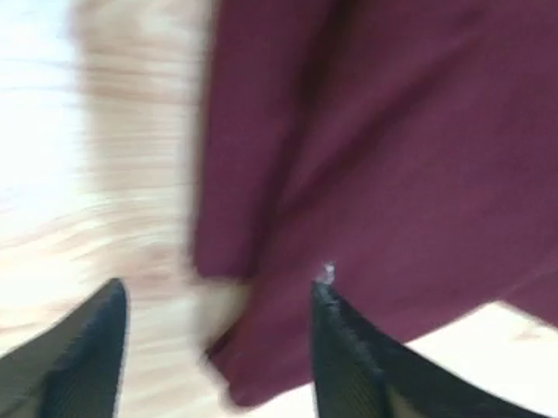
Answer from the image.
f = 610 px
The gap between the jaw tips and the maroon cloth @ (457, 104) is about 13.7 centimetres.
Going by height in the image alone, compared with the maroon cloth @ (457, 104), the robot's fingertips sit lower.
